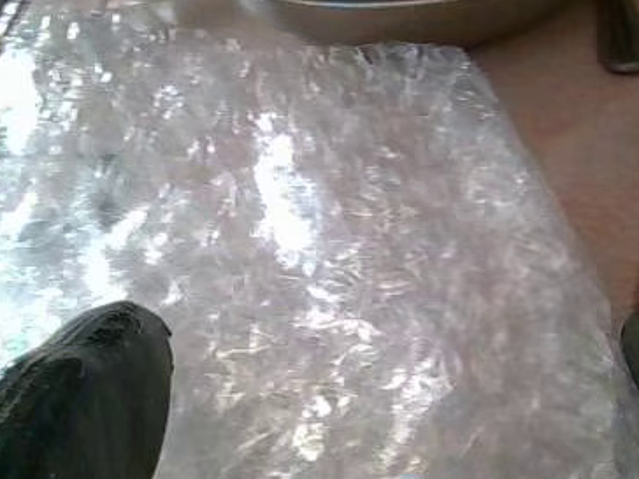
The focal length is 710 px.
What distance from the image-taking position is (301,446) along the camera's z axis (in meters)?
0.096

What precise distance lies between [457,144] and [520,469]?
76 mm

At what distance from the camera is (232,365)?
11.0cm

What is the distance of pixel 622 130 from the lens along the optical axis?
190mm

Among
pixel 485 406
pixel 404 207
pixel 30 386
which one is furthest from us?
pixel 404 207

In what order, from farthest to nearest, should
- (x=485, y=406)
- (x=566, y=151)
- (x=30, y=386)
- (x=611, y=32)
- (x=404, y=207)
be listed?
(x=611, y=32) → (x=566, y=151) → (x=404, y=207) → (x=485, y=406) → (x=30, y=386)

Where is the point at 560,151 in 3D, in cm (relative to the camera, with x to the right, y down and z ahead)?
(6.5, -2.4, 18.8)

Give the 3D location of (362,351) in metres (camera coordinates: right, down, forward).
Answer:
(0.006, 0.017, 0.104)

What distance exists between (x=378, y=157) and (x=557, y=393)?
0.207 feet

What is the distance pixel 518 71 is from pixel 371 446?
0.545 ft

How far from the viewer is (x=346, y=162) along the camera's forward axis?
13.7cm

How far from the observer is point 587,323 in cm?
10.1

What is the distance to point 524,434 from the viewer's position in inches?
3.43

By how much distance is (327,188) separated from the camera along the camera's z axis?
0.132 m

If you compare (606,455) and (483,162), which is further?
(483,162)

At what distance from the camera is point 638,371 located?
90mm

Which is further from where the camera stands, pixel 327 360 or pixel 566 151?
pixel 566 151

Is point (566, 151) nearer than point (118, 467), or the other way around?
point (118, 467)

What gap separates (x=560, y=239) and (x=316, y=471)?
5.7 centimetres

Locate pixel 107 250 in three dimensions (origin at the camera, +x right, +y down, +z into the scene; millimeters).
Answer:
(-38, 2, 132)

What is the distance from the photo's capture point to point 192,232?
0.425ft

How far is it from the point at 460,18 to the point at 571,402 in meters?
0.165
